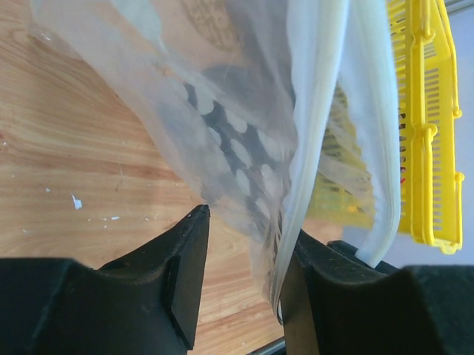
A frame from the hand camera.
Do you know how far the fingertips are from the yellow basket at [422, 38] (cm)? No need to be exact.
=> 43
